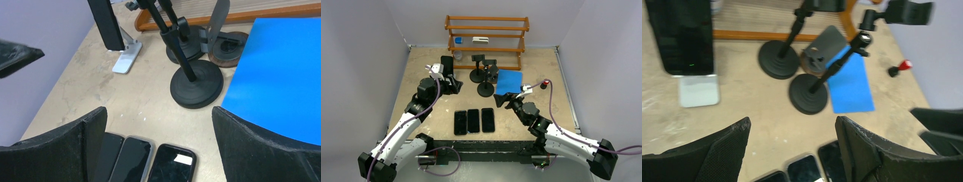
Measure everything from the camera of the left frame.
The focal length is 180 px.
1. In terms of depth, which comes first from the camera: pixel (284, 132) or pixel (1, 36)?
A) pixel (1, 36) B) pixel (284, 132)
B
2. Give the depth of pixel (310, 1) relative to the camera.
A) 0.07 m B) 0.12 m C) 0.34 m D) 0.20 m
C
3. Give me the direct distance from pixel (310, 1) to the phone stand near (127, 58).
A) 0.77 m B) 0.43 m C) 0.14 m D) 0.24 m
B
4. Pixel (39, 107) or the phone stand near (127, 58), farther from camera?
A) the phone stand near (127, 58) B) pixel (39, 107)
B
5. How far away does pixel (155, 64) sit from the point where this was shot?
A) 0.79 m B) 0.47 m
B
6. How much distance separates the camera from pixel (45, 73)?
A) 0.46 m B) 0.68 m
B
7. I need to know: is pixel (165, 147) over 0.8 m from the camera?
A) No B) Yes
A
